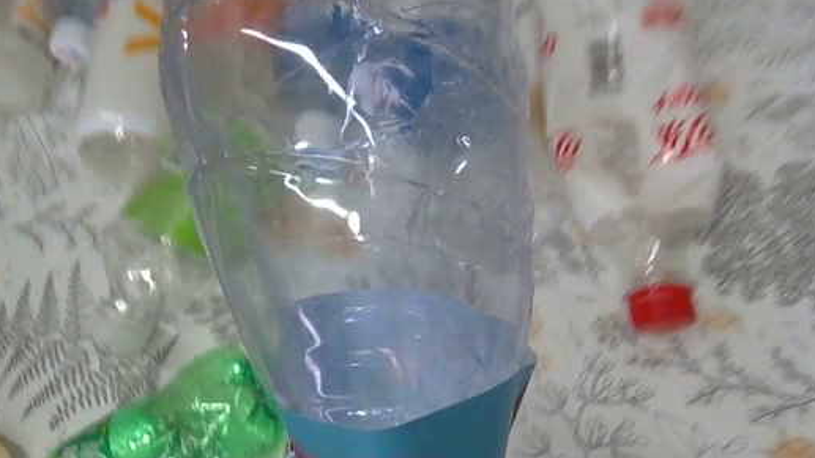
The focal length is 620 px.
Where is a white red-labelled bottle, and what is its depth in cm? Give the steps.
Pixel: (628, 121)
Edges: (548, 134), (706, 95)
Span in pixels = sqrt((706 - 548)^2 + (134 - 95)^2) = 163 px
Real span: about 7.8 cm
Distance = focal length * real span / span in pixels = 620 * 7.8 / 163 = 29.7 cm
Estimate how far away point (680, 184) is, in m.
0.30
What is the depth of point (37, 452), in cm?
35.5
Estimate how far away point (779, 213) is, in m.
0.30
